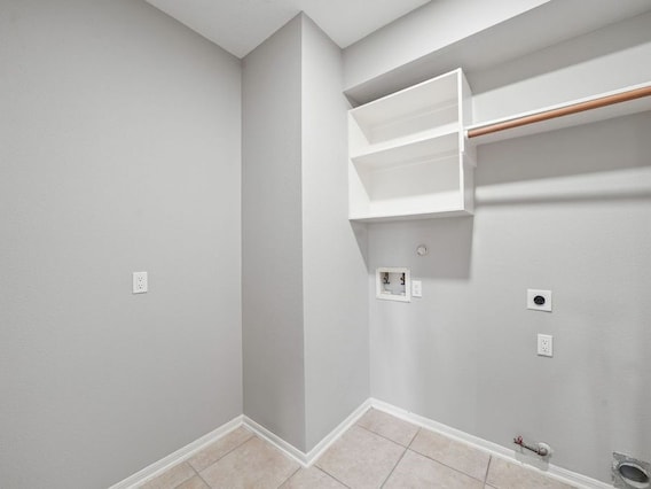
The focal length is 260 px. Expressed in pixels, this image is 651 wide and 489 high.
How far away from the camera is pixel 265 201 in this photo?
1.80m

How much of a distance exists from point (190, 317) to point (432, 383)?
1.67 meters

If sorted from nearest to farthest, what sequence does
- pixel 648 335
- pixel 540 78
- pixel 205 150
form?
pixel 648 335 → pixel 540 78 → pixel 205 150

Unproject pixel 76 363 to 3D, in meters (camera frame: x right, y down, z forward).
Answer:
(-1.18, 0.57, 1.32)

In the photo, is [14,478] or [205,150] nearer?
[14,478]

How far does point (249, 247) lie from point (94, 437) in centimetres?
124

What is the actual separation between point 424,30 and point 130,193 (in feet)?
6.19

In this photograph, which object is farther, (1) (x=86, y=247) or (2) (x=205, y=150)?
(2) (x=205, y=150)

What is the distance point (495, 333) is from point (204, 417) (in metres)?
1.92

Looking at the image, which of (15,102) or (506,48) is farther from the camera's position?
(506,48)

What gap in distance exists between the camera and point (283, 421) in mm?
1675

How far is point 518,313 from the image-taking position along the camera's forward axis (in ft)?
4.78

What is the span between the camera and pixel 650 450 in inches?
44.6

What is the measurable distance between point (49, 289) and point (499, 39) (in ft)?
8.26

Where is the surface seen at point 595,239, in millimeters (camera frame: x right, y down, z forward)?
(1380, -25, 1255)

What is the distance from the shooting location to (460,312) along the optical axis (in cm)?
166

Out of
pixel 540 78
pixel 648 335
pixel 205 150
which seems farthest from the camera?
pixel 205 150

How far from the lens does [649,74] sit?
1134 mm

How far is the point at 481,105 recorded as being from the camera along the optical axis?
1.57 metres

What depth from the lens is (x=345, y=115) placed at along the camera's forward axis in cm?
190

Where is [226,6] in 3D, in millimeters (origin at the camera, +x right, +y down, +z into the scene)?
(-563, -1371, 1547)

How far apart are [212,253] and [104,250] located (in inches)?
22.0

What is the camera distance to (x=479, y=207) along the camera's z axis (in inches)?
62.7
